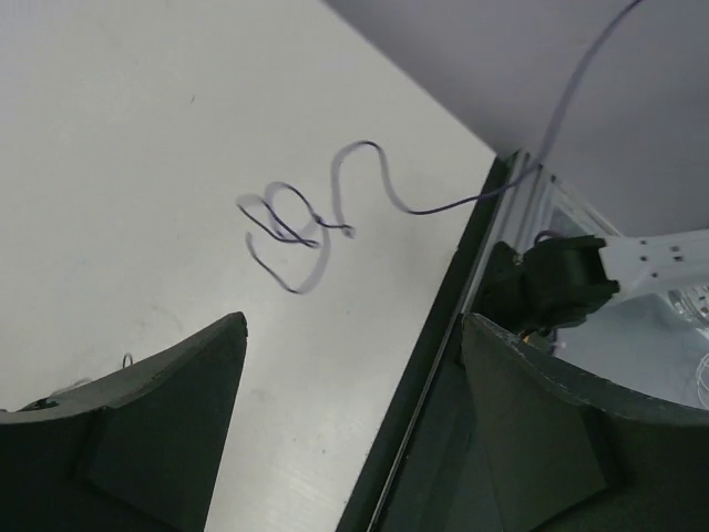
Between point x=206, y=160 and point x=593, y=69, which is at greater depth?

The more distant is point x=593, y=69.

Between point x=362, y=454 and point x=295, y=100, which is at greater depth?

The more distant is point x=295, y=100.

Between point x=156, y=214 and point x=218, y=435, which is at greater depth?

The more distant is point x=156, y=214.

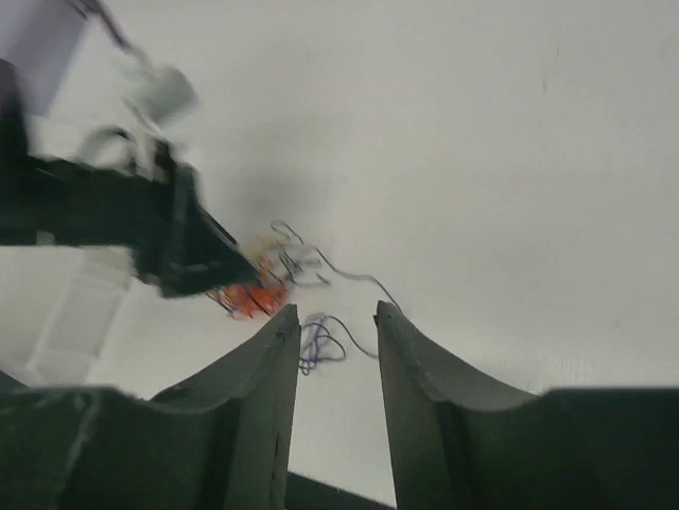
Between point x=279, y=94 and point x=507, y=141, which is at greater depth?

The more distant is point x=279, y=94.

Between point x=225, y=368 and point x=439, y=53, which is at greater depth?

The more distant is point x=439, y=53.

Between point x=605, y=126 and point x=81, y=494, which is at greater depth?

The more distant is point x=605, y=126.

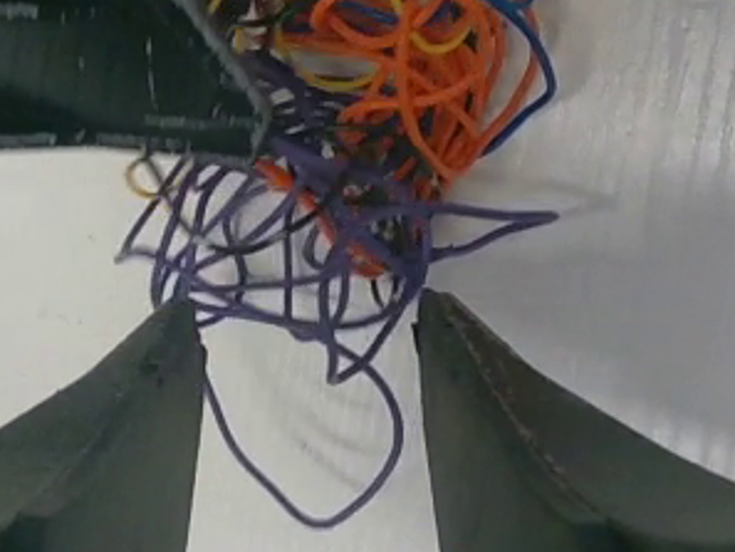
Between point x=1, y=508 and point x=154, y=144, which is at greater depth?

The more distant is point x=154, y=144.

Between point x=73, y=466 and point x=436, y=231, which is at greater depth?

The more distant is point x=436, y=231.

